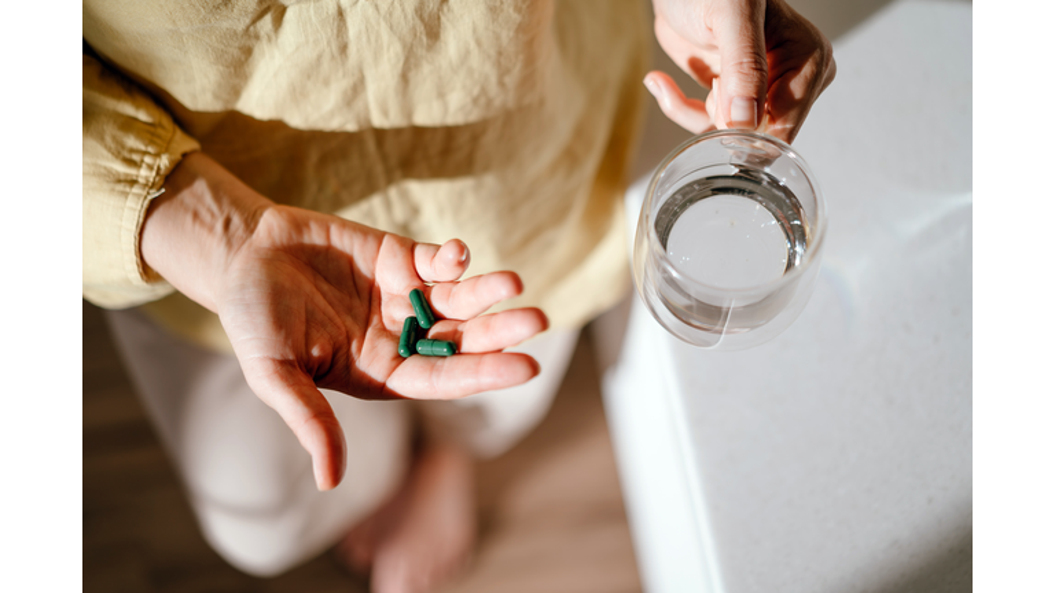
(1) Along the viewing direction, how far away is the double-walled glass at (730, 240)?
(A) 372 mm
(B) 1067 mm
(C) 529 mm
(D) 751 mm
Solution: (A)
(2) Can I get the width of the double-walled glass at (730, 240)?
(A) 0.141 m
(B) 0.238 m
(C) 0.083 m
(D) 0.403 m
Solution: (C)
